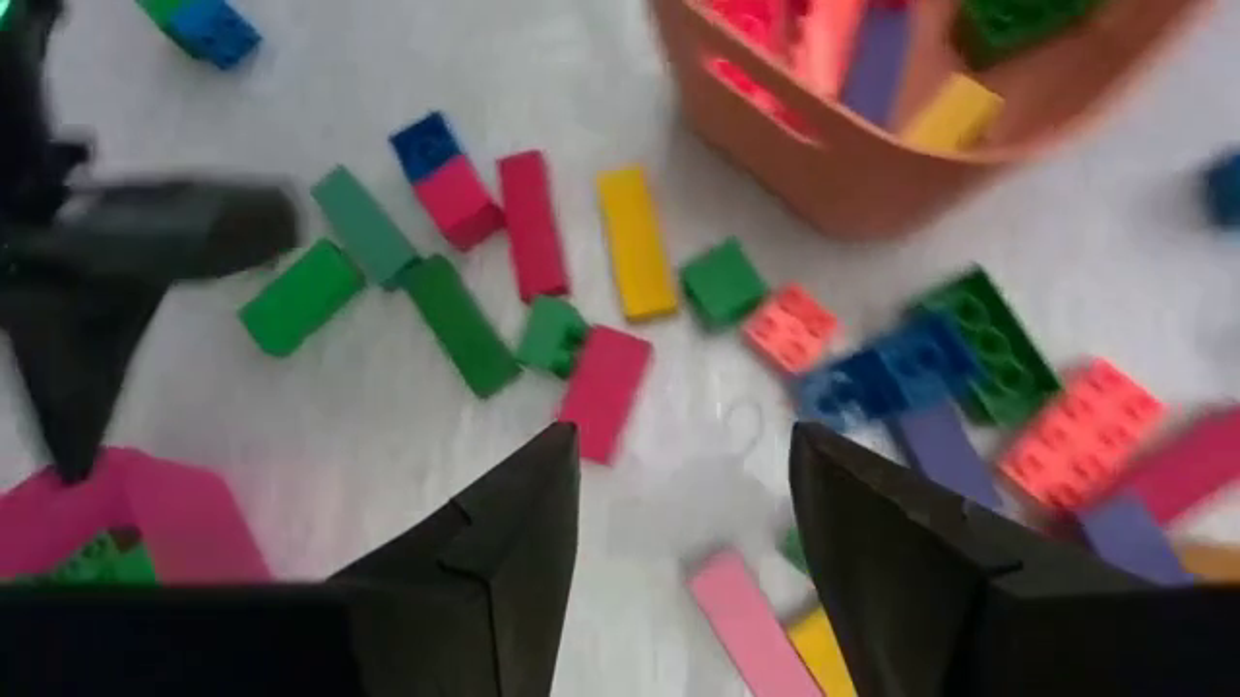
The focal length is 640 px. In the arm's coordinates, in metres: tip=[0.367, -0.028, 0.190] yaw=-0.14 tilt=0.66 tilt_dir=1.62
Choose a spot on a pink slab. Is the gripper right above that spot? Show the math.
Pink slab: at (729, 597)
Going straight down, the gripper lands at: (702, 506)
Error right in the picture ≈ 0.010 m
Error up in the picture ≈ -0.038 m
Picture right, in the arm's axes = (cos(yaw), sin(yaw)) = (cos(-0.14), sin(-0.14)) = (0.990, -0.140)
Picture up, in the arm's axes = (-sin(yaw), cos(yaw)) = (0.140, 0.990)
Move = error right × picture right + error up × picture up = 0.010 × (0.990, -0.140) + (-0.038) × (0.140, 0.990) = (0.005, -0.039) m
Goal = tip + move = (0.367, -0.028) + (0.005, -0.039) = (0.372, -0.067) m
Distance to move = √(0.005² + (-0.039)²) = 0.039 m
Lined up (within 0.02 m)? 0.039 ≥ 0.02, so no
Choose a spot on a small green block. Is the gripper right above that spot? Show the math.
Small green block: at (307, 293)
Going straight down, the gripper lands at: (702, 506)
Error right in the picture ≈ -0.196 m
Error up in the picture ≈ 0.106 m
Picture right, in the arm's axes = (cos(yaw), sin(yaw)) = (cos(-0.14), sin(-0.14)) = (0.990, -0.140)
Picture up, in the arm's axes = (-sin(yaw), cos(yaw)) = (0.140, 0.990)
Move = error right × picture right + error up × picture up = -0.196 × (0.990, -0.140) + 0.106 × (0.140, 0.990) = (-0.179, 0.132) m
Goal = tip + move = (0.367, -0.028) + (-0.179, 0.132) = (0.188, 0.104) m
Distance to move = √((-0.179)² + 0.132²) = 0.222 m
Lined up (within 0.02 m)? 0.222 ≥ 0.02, so no
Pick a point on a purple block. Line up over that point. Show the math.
Purple block: at (1120, 529)
Going straight down, the gripper lands at: (702, 506)
Error right in the picture ≈ 0.152 m
Error up in the picture ≈ -0.011 m
Picture right, in the arm's axes = (cos(yaw), sin(yaw)) = (cos(-0.14), sin(-0.14)) = (0.990, -0.140)
Picture up, in the arm's axes = (-sin(yaw), cos(yaw)) = (0.140, 0.990)
Move = error right × picture right + error up × picture up = 0.152 × (0.990, -0.140) + (-0.011) × (0.140, 0.990) = (0.149, -0.032) m
Goal = tip + move = (0.367, -0.028) + (0.149, -0.032) = (0.516, -0.060) m
Distance to move = √(0.149² + (-0.032)²) = 0.152 m
Lined up already (within 0.02 m)? 0.152 ≥ 0.02, so no
